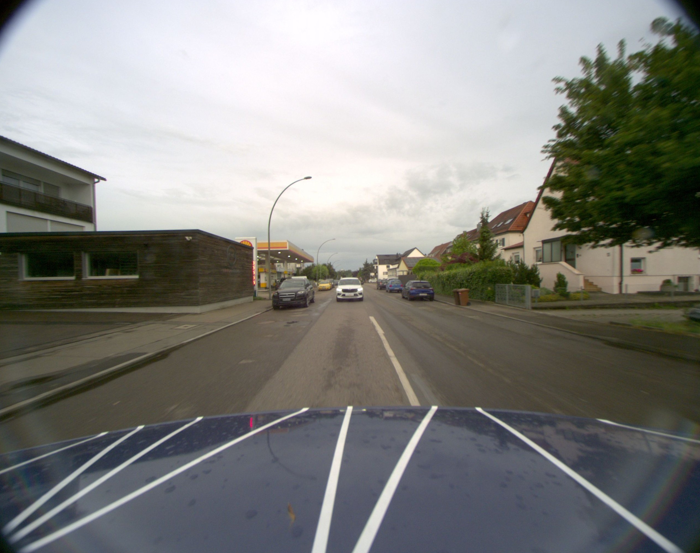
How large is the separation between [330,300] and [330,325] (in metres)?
10.3

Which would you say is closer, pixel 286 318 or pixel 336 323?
pixel 336 323

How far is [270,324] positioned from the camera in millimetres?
9850

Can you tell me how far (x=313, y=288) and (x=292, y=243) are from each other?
48.5ft

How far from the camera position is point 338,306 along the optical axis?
15.0m

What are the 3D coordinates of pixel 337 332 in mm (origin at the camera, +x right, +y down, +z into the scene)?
(-396, 1759, 7868)

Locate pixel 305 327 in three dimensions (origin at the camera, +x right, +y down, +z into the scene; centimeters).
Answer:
(-159, 182, 888)

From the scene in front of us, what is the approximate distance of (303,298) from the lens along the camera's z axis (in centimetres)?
1374

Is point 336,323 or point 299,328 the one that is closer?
point 299,328

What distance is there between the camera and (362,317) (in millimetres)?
10289

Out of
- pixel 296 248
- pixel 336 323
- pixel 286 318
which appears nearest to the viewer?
pixel 336 323

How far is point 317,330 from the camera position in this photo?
8.29 m

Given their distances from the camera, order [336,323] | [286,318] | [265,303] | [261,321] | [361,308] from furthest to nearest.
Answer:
1. [265,303]
2. [361,308]
3. [286,318]
4. [261,321]
5. [336,323]

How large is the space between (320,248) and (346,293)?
36780 millimetres

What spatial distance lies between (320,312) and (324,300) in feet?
21.4

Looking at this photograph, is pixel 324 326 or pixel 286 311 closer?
pixel 324 326

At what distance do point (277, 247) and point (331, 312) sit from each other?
59.3 ft

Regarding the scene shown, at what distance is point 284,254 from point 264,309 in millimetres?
22068

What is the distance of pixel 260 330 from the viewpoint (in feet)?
27.8

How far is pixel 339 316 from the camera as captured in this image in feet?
36.0

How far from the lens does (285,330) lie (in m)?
8.65

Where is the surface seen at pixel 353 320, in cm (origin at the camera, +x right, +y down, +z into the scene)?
(15, 174, 1003)

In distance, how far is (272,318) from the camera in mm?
11269
